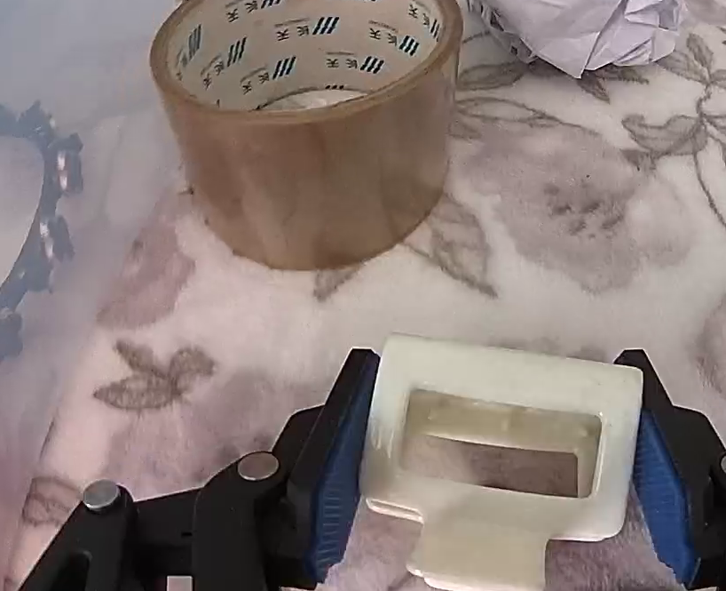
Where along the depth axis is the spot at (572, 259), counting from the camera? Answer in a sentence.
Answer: From the viewpoint of this photo, the spot at (572, 259) is 14.7 centimeters away.
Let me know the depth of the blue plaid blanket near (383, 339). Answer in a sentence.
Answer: I can't tell, because I don't see any blue plaid blanket.
